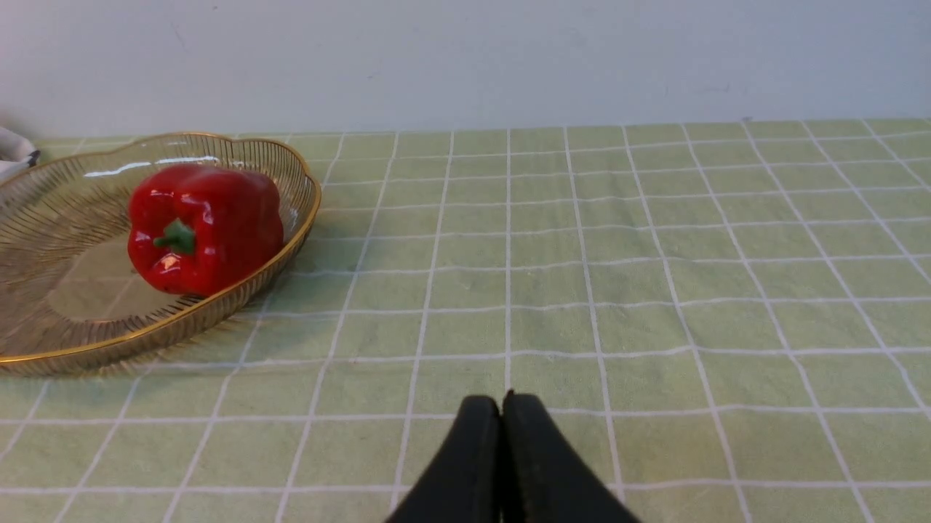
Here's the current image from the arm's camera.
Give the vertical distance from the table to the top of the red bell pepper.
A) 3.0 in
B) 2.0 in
A)
